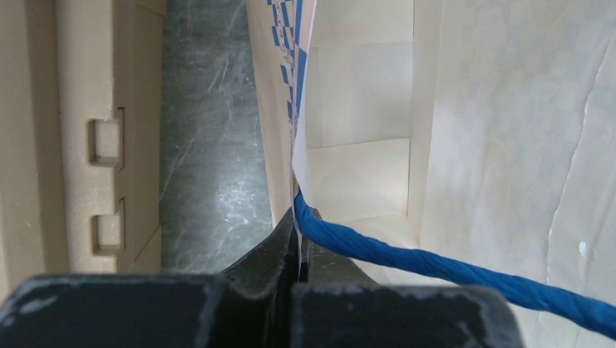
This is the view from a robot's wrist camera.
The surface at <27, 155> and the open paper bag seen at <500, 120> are 35.5cm apart.
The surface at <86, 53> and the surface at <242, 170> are 22.3cm apart.
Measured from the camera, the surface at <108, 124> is 17.5cm away.
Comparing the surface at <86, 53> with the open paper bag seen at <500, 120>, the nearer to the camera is the surface at <86, 53>.
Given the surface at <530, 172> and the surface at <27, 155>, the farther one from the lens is the surface at <530, 172>.
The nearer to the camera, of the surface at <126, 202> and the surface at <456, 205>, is the surface at <126, 202>.
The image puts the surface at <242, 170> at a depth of 37.4cm.
